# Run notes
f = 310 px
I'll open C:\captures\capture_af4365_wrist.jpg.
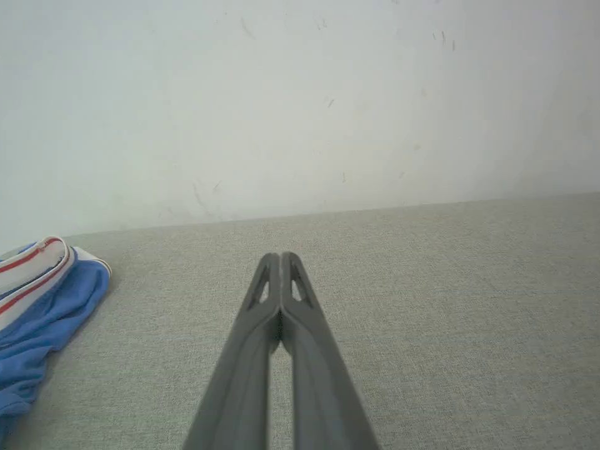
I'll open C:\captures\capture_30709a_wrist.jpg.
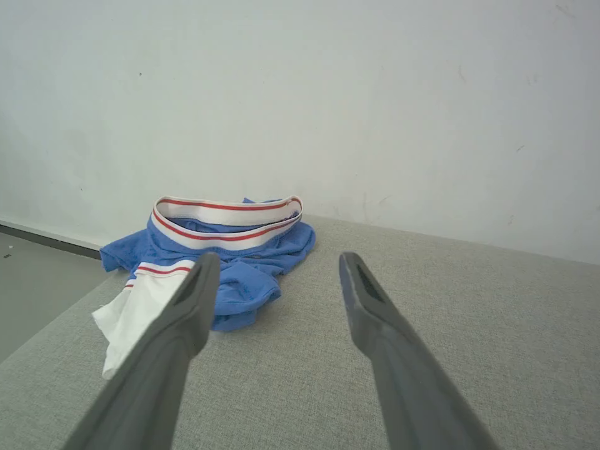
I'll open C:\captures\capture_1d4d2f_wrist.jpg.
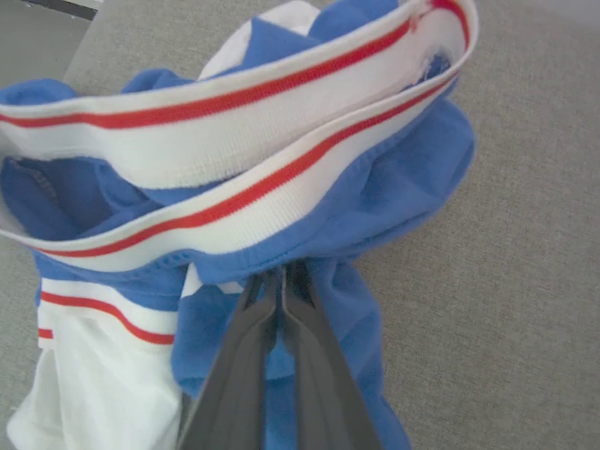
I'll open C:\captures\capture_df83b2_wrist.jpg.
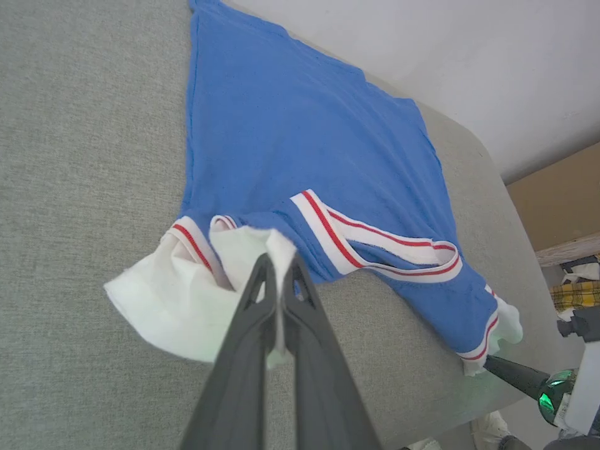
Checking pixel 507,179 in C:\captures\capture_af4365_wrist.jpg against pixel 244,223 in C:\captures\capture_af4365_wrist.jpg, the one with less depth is pixel 244,223 in C:\captures\capture_af4365_wrist.jpg.
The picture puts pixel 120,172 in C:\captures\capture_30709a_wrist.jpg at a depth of 829 millimetres.
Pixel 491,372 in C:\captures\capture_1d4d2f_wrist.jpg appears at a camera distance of 155 millimetres.
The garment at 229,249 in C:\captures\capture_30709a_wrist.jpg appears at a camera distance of 341 millimetres.
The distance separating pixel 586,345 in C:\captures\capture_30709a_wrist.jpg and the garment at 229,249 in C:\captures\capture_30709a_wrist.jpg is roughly 356 millimetres.
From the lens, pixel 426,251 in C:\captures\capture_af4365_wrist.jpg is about 345 millimetres away.
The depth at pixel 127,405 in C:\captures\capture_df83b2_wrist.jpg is 166 millimetres.
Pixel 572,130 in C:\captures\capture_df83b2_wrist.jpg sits 938 millimetres from the camera.
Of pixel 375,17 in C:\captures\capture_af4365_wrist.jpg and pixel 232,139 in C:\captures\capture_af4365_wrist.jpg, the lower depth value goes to pixel 375,17 in C:\captures\capture_af4365_wrist.jpg.
